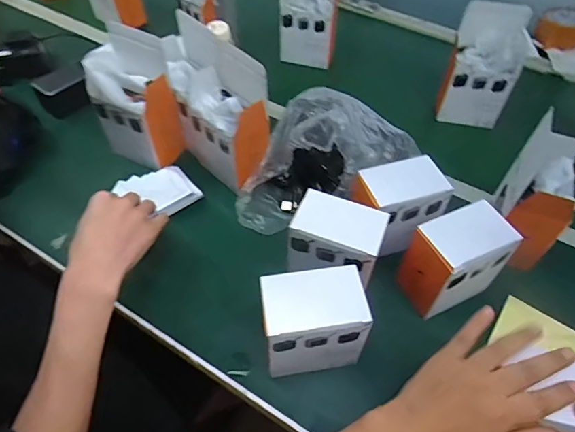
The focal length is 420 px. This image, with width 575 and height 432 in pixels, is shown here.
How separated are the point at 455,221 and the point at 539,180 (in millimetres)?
119

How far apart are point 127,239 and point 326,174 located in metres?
0.29

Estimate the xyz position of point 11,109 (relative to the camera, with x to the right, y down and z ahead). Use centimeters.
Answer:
(-40.9, -15.8, 63.8)

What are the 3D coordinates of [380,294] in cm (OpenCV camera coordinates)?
(11.3, 9.5, 51.1)

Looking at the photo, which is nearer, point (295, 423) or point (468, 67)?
point (295, 423)

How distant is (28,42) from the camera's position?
0.78 meters

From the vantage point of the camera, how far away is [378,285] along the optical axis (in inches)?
20.41

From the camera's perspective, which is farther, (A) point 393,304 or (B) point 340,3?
(B) point 340,3

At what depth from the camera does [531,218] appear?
18.96 inches

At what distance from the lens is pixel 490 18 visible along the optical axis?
61.3 cm

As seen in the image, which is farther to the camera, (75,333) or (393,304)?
(393,304)

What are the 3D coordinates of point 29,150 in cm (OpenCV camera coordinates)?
(-38.2, -9.8, 63.7)

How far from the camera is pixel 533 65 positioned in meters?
0.87

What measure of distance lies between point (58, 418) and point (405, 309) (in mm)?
380

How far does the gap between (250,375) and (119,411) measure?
1.072 ft

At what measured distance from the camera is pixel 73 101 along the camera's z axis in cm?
72.1

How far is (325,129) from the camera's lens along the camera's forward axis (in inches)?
20.43

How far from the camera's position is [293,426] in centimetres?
43.7

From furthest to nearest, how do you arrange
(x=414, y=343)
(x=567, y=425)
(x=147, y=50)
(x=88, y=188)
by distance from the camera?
1. (x=88, y=188)
2. (x=147, y=50)
3. (x=414, y=343)
4. (x=567, y=425)

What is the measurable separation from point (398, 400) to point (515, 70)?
0.56 metres

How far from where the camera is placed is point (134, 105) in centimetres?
55.5

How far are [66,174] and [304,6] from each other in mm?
487

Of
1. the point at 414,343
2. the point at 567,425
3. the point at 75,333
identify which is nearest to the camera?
the point at 567,425
